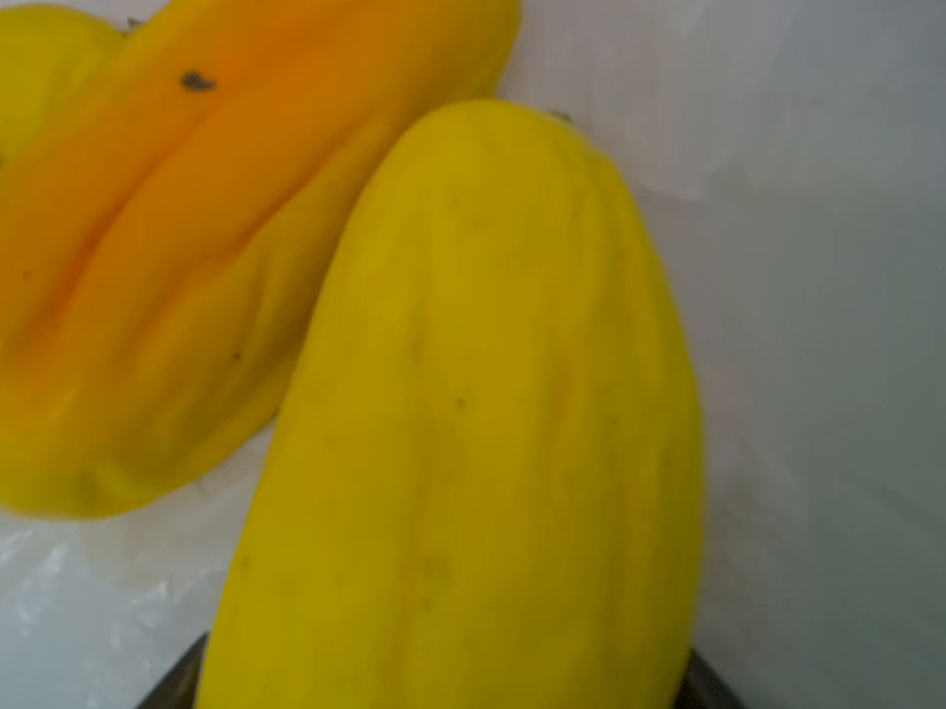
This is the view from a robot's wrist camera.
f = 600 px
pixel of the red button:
not in view
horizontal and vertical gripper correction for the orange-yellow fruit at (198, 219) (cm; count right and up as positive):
[-3.8, +5.8]
